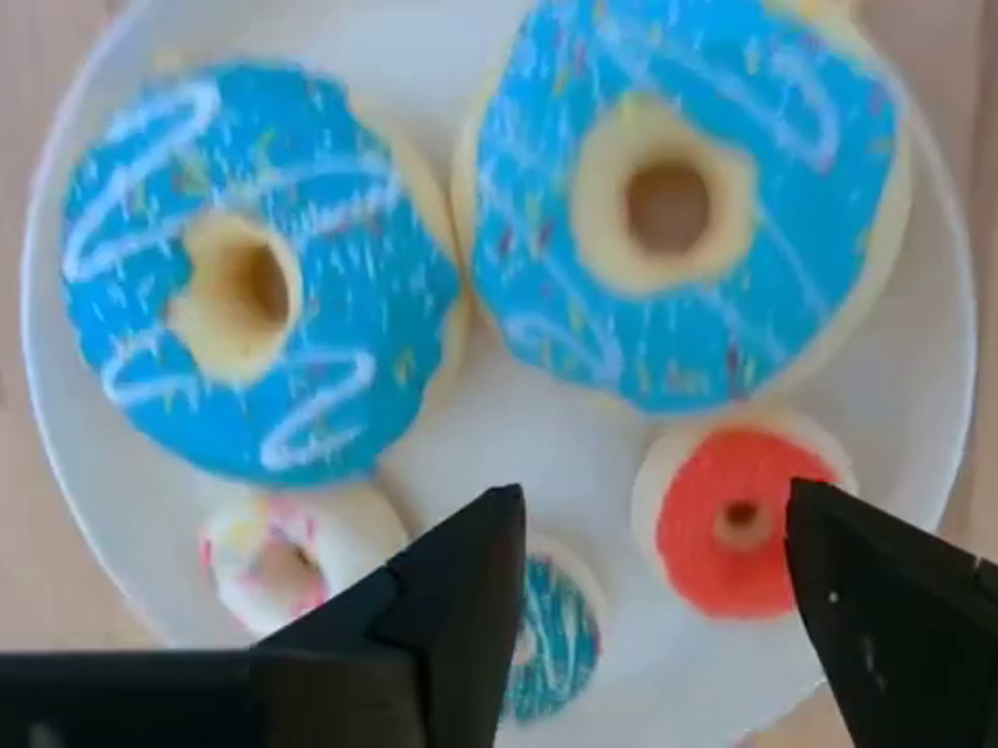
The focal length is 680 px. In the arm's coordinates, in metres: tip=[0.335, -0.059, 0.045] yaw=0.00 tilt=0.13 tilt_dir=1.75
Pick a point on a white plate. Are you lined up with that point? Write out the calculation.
White plate: pixel (539, 458)
Where the gripper would land: (637, 420)
Error right in the picture ≈ -0.023 m
Error up in the picture ≈ -0.010 m
Picture right, in the arm's axes = (cos(yaw), sin(yaw)) = (cos(0.00), sin(0.00)) = (1.000, 0.000)
Picture up, in the arm's axes = (-sin(yaw), cos(yaw)) = (0.000, 1.000)
Move = error right × picture right + error up × picture up = -0.023 × (1.000, 0.000) + (-0.010) × (0.000, 1.000) = (-0.023, -0.010) m
Goal = tip + move = (0.335, -0.059) + (-0.023, -0.010) = (0.312, -0.069) m
Distance to move = √((-0.023)² + (-0.010)²) = 0.025 m
Lined up (within 0.02 m)? 0.025 ≥ 0.02, so no
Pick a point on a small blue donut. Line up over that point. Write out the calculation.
Small blue donut: pixel (556, 638)
Where the gripper would land: (637, 420)
Error right in the picture ≈ -0.019 m
Error up in the picture ≈ -0.049 m
Picture right, in the arm's axes = (cos(yaw), sin(yaw)) = (cos(0.00), sin(0.00)) = (1.000, 0.000)
Picture up, in the arm's axes = (-sin(yaw), cos(yaw)) = (0.000, 1.000)
Move = error right × picture right + error up × picture up = -0.019 × (1.000, 0.000) + (-0.049) × (0.000, 1.000) = (-0.019, -0.049) m
Goal = tip + move = (0.335, -0.059) + (-0.019, -0.049) = (0.316, -0.108) m
Distance to move = √((-0.019)² + (-0.049)²) = 0.053 m
Lined up before moving (within 0.02 m)? 0.053 ≥ 0.02, so no
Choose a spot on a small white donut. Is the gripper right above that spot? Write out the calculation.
Small white donut: pixel (275, 566)
Where the gripper would land: (637, 420)
Error right in the picture ≈ -0.080 m
Error up in the picture ≈ -0.029 m
Picture right, in the arm's axes = (cos(yaw), sin(yaw)) = (cos(0.00), sin(0.00)) = (1.000, 0.000)
Picture up, in the arm's axes = (-sin(yaw), cos(yaw)) = (0.000, 1.000)
Move = error right × picture right + error up × picture up = -0.080 × (1.000, 0.000) + (-0.029) × (0.000, 1.000) = (-0.080, -0.029) m
Goal = tip + move = (0.335, -0.059) + (-0.080, -0.029) = (0.255, -0.088) m
Distance to move = √((-0.080)² + (-0.029)²) = 0.085 m
Lined up (within 0.02 m)? 0.085 ≥ 0.02, so no
